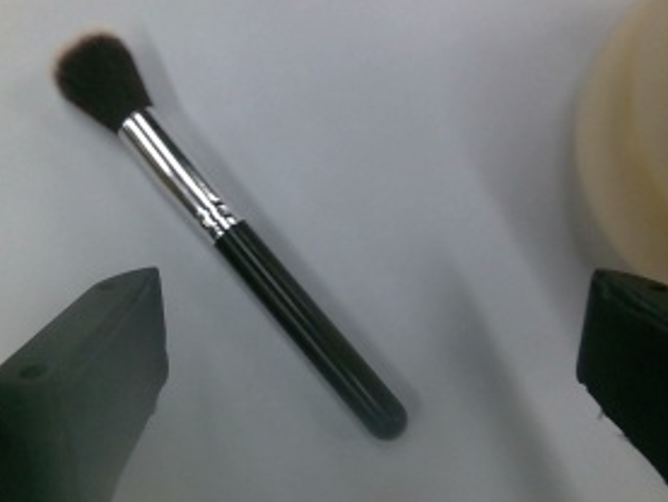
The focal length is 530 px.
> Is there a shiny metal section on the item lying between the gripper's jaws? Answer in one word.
Yes
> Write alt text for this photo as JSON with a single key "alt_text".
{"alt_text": "A makeup brush with dark bristles, a silver collar and a black handle lies diagonally on a pale surface, with dark gripper jaws on either side and a cream-coloured rounded object at the upper right."}
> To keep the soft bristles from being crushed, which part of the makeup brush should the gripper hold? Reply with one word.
Handle
> Estimate the true distance between the brush at <230, 232> and the point at <514, 30>. [mm]
106
